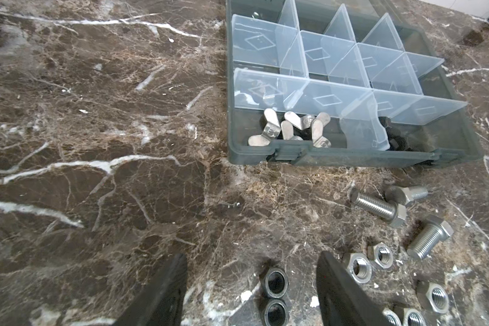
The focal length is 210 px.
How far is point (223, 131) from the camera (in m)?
0.220
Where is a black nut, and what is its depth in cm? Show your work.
Position in the image: (274, 279)
Endpoints: (261, 282), (288, 282)
Size in the image = 288 - 261 = 27 px
Real size ~ 2.3 cm
Depth = focal length * real size / size in the image = 210 * 2.3 / 27 = 17.9 cm
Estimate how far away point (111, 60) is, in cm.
21.8
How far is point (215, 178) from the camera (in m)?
0.200
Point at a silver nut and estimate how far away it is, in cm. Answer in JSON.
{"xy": [433, 297], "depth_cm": 20.6}
